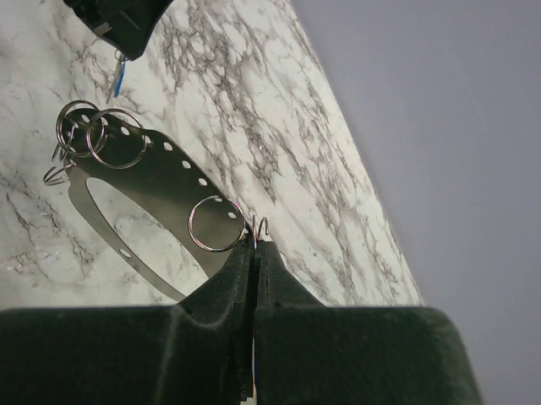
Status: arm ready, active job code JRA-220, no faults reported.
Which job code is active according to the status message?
JRA-220
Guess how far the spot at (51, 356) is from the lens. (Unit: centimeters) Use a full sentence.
The distance from the camera to the spot at (51, 356) is 3.0cm.
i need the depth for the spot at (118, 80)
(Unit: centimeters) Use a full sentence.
The z-distance from the camera to the spot at (118, 80) is 37.1cm.
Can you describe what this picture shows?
A black gripper reaches over a marble-patterned surface where a flat metal piece with a row of holes, wire loops and small hooks lies, with part of a black object at the upper left and a plain grey area to the right.
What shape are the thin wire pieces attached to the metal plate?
They are round rings.
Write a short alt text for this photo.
A black gripper above a flat metal piece with wire loops and hooks on a marble-patterned surface.
